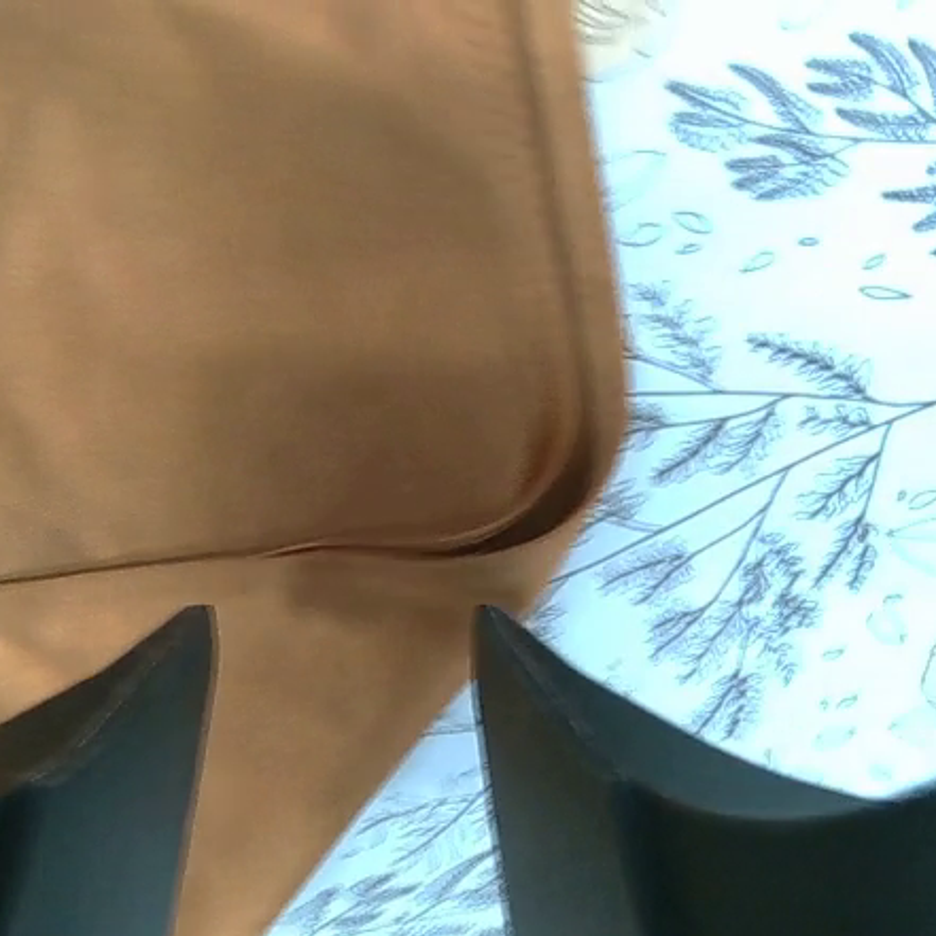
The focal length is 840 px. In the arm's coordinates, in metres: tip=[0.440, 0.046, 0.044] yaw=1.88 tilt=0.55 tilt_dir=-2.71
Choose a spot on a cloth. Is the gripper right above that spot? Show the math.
Cloth: pixel (90, 317)
Going straight down, the gripper lands at: (350, 578)
Offset right in the image ≈ -0.051 m
Offset up in the image ≈ 0.052 m
Image right, in the arm's axes = (cos(yaw), sin(yaw)) = (cos(1.88), sin(1.88)) = (-0.304, 0.953)
Image up, in the arm's axes = (-sin(yaw), cos(yaw)) = (-0.953, -0.304)
Move = offset right * image right + offset up * image up = -0.051 * (-0.304, 0.953) + 0.052 * (-0.953, -0.304) = (-0.034, -0.064) m
Target = tip + move = (0.440, 0.046) + (-0.034, -0.064) = (0.406, -0.018) m
Length of the move = sqrt((-0.034)^2 + (-0.064)^2) = 0.072 m
Lined up (within 0.02 m)? 0.072 >= 0.02, so no
